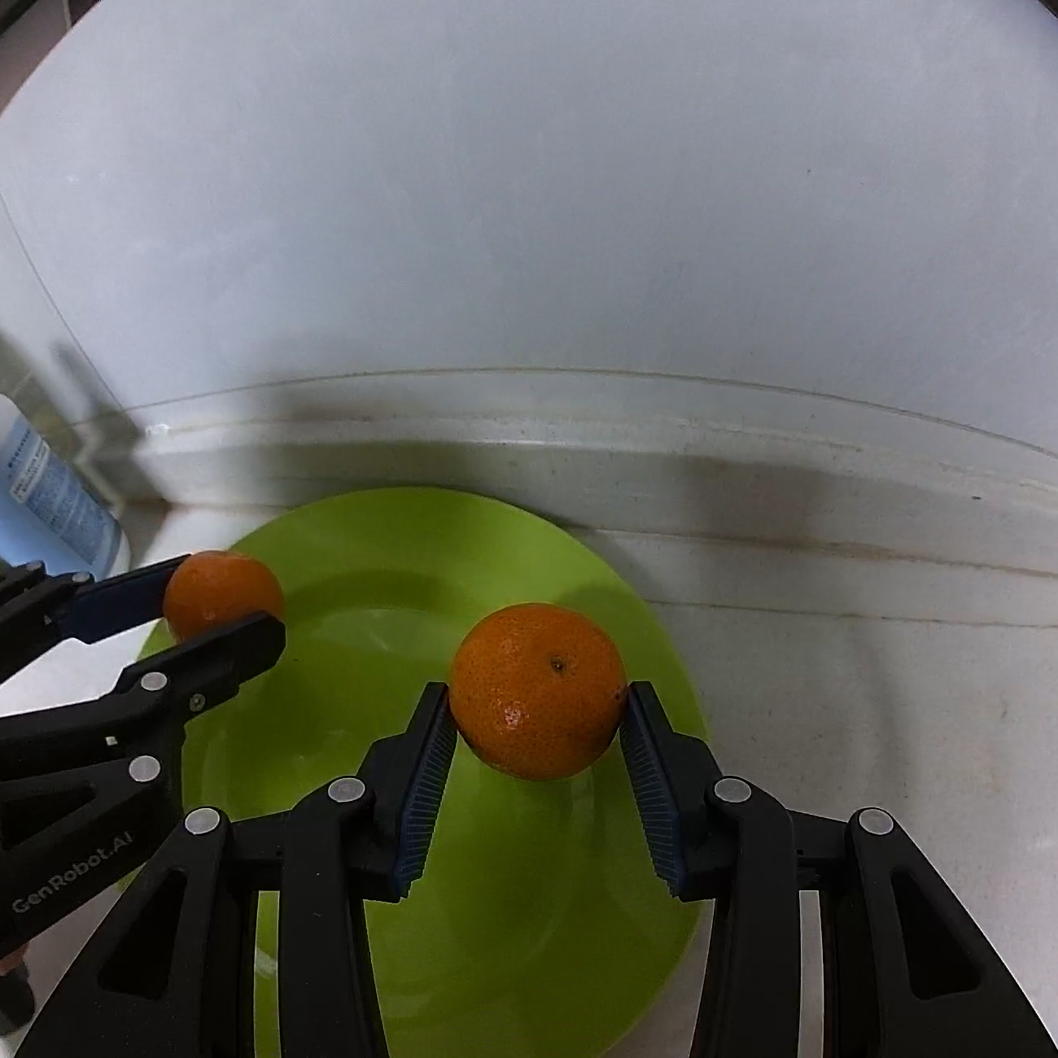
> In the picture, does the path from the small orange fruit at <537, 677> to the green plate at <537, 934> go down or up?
down
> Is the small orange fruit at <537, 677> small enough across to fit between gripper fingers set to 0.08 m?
yes
